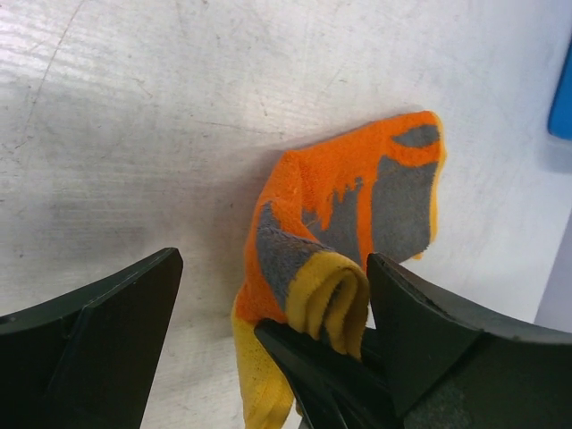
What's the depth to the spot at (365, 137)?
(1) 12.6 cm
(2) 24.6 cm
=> 2
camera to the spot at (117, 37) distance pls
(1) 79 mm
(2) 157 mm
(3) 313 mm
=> 2
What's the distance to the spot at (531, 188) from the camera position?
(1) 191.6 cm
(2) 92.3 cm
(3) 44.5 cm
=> 3
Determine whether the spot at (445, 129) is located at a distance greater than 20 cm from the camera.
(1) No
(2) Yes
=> 2
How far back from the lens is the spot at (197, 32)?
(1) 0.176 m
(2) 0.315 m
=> 1
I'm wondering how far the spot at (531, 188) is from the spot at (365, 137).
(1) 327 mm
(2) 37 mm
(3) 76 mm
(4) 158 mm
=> 1
